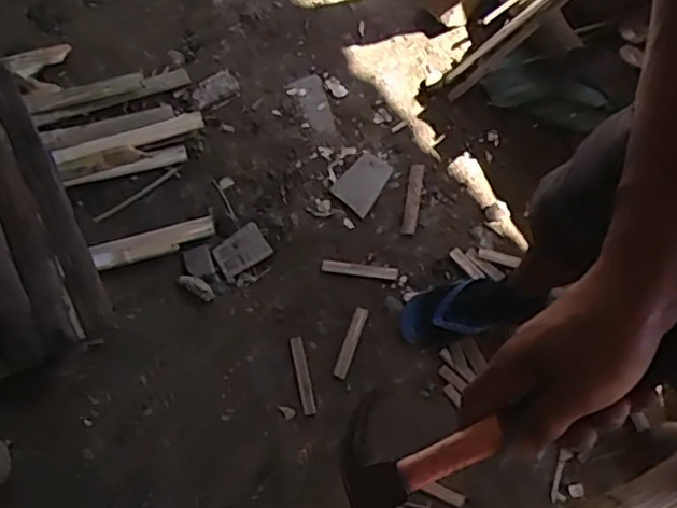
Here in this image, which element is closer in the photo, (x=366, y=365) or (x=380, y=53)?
(x=366, y=365)

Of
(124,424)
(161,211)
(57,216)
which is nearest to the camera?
(57,216)

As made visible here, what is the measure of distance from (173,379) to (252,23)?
0.783m

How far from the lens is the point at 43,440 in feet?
3.708

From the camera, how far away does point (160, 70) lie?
1.388 m

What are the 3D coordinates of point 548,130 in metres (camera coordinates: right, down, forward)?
(0.415, -0.244, 1.307)

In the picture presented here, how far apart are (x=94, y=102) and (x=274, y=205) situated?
0.415 m

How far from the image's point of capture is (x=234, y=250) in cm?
129.2

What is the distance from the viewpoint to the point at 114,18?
143.1cm

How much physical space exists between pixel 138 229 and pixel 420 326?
572 millimetres

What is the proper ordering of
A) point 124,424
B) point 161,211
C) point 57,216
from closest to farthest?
point 57,216, point 124,424, point 161,211

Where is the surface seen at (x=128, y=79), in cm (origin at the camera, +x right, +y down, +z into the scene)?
(-42.3, -35.2, 133.0)

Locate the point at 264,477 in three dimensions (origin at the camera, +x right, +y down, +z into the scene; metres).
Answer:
(-0.129, 0.388, 1.148)

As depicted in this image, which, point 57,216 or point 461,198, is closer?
point 57,216

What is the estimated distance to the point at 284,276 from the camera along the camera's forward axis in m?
1.269

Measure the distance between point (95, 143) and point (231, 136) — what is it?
26.8 cm

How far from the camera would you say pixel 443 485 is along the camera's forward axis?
1119 millimetres

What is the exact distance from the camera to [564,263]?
106.9cm

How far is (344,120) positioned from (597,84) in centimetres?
49.5

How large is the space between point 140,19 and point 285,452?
95.9cm

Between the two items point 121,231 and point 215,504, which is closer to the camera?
point 215,504

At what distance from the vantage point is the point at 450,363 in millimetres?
1201

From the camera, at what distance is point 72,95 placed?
4.298ft
